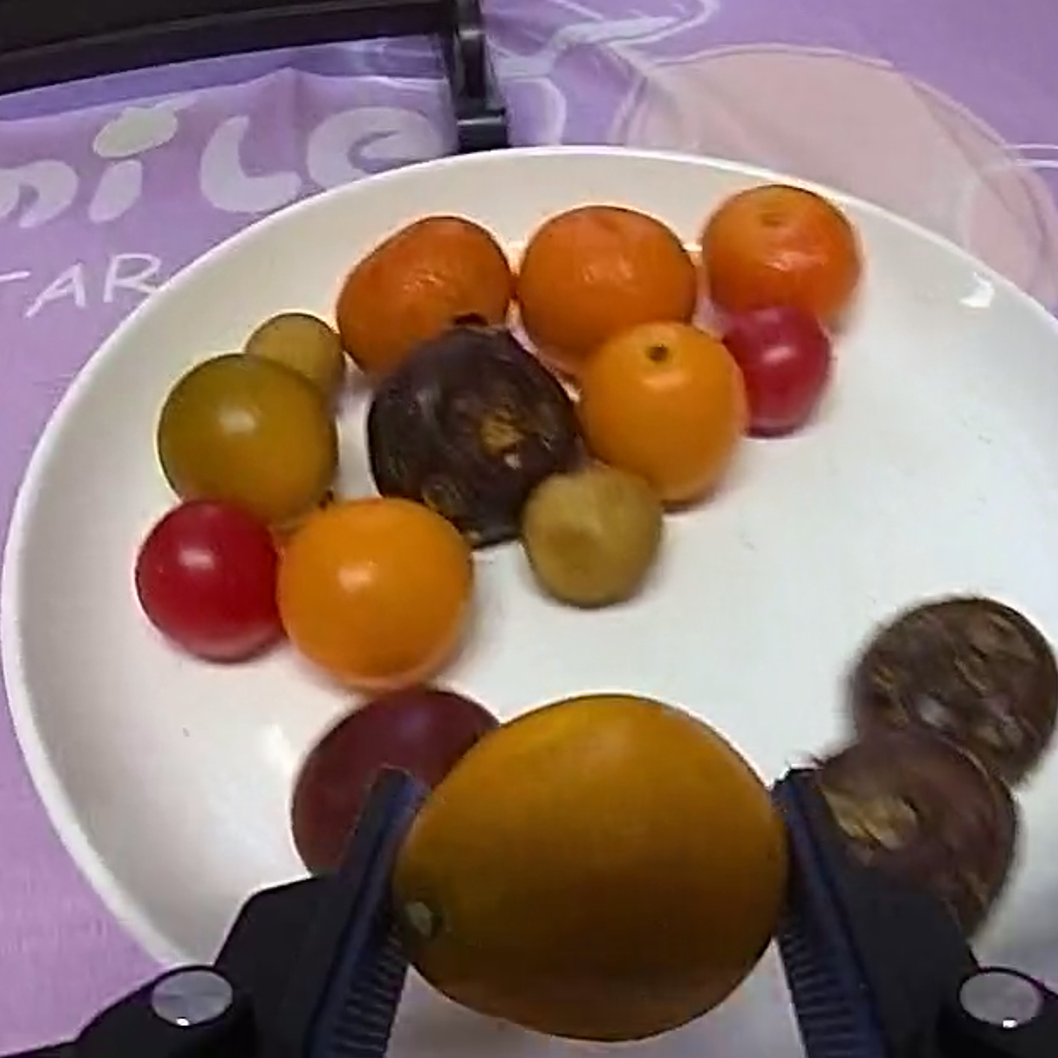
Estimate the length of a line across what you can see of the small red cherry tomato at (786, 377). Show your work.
Actual span ≈ 2.9 cm
Opposite edges: (768, 312), (801, 427)
Apparent span = √((801 - 768)² + (427 - 312)²) = 120 px
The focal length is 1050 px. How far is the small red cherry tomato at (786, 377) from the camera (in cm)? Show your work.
Depth = focal length × actual span / apparent span = 1050 × 2.9 / 120 = 25.4 cm
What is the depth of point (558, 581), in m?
0.211
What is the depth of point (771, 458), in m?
0.252
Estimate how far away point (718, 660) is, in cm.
21.4
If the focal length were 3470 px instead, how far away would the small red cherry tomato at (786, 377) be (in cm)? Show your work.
Depth = focal length × actual span / apparent span = 3470 × 2.9 / 120 = 83.9 cm
